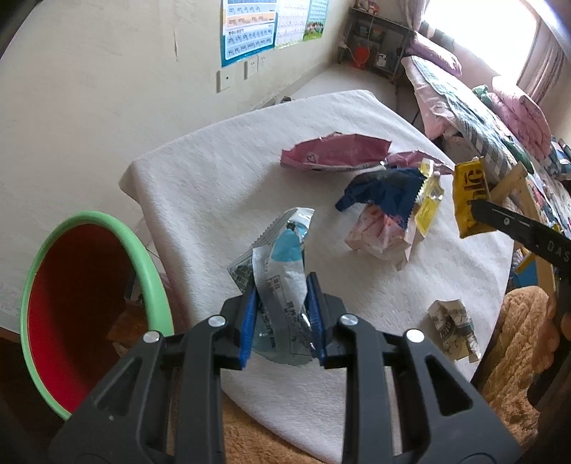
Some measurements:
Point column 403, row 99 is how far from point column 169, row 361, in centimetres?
204.6
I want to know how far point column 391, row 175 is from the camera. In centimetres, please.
17.2
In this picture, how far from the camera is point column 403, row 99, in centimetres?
142.6
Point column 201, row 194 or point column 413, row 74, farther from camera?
point column 413, row 74
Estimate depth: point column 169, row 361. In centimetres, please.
6.1
